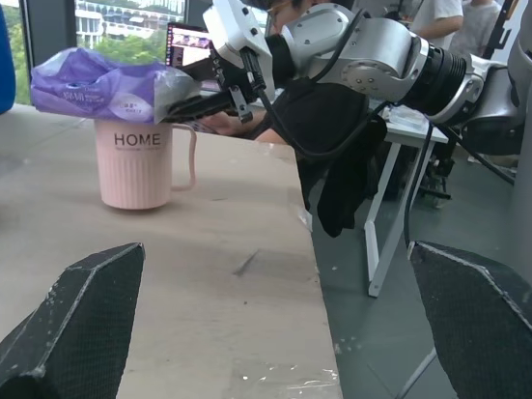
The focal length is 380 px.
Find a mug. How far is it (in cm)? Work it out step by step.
Pixel: (134, 153)
Edge pixels: (144, 209), (145, 125)
Apparent size = √((145 − 144)² + (209 − 125)²) = 84 px
True size ≈ 8.6 cm
Distance = focal length × true size ÷ apparent size = 380 × 8.6 ÷ 84 = 38.9 cm
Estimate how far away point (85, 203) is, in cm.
40.2
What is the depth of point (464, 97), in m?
0.358
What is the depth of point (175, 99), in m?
0.341
